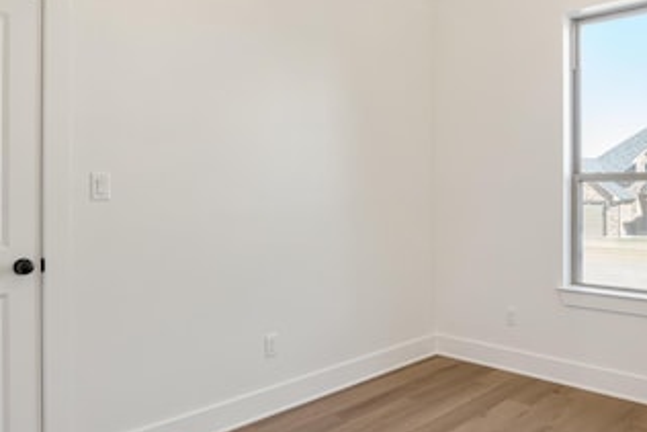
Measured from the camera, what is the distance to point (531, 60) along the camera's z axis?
11.9ft

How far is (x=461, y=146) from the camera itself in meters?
4.07

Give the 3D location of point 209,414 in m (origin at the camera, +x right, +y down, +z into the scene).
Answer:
(-0.55, 1.01, 3.11)

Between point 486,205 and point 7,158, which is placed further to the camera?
point 486,205

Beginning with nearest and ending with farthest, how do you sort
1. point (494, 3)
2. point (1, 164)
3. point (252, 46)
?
point (1, 164), point (252, 46), point (494, 3)

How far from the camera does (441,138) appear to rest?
166 inches

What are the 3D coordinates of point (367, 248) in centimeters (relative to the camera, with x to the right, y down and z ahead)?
(32, 22, 385)

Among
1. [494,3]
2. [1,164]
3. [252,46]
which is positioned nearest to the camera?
[1,164]

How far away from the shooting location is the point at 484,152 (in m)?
3.94

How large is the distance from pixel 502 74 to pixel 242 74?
1773mm

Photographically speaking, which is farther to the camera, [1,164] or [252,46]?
[252,46]

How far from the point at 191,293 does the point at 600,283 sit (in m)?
2.44

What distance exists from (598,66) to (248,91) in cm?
218

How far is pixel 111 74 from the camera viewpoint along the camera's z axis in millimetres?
2772

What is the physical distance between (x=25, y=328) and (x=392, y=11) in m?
2.84

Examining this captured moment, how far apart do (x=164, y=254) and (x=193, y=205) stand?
0.28 m

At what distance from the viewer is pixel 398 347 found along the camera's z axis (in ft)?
13.3

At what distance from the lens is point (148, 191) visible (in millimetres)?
2892

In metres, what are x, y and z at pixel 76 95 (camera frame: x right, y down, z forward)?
(-1.03, -0.52, 2.69)

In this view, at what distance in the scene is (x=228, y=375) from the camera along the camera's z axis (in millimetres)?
3192

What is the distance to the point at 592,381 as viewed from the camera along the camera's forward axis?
335 centimetres

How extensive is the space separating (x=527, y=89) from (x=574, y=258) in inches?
46.2

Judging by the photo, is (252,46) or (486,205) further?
(486,205)
